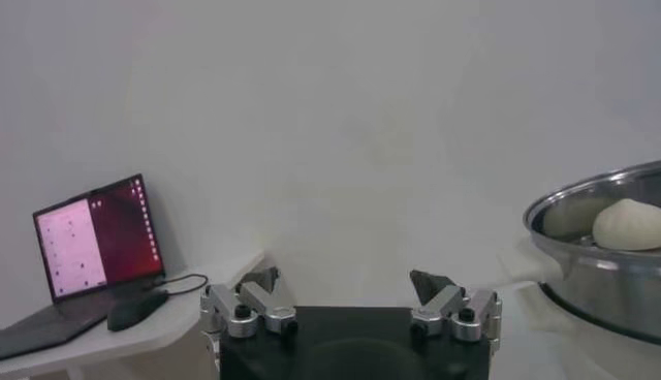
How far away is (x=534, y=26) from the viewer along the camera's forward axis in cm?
60.1

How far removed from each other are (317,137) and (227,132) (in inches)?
8.20

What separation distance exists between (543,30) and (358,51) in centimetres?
33.2

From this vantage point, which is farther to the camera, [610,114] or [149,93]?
[149,93]

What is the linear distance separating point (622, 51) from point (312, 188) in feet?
1.998

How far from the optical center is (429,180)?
2.246ft

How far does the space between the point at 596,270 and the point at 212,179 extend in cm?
71.6

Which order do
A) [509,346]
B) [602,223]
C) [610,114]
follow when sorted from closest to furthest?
[602,223]
[509,346]
[610,114]

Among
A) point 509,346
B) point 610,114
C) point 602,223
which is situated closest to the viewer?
point 602,223

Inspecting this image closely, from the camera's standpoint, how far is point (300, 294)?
785mm

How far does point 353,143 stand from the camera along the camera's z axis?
705mm

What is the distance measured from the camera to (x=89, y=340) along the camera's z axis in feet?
1.764

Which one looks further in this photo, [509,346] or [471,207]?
[471,207]

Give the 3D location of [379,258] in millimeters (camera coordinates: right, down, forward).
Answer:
(102, 145, 733)

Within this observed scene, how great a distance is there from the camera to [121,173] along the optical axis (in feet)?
2.746

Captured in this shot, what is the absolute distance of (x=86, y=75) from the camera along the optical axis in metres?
0.814

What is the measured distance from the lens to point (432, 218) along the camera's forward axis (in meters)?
0.696

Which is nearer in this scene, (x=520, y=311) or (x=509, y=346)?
(x=509, y=346)

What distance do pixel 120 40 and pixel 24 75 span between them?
297mm

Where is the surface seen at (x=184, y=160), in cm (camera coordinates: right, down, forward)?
(-34.7, -7.3, 79.5)

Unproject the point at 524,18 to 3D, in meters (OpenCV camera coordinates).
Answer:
(0.344, -0.310, 0.602)

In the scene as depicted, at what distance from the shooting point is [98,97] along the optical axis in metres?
0.816

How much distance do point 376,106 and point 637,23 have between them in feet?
1.482
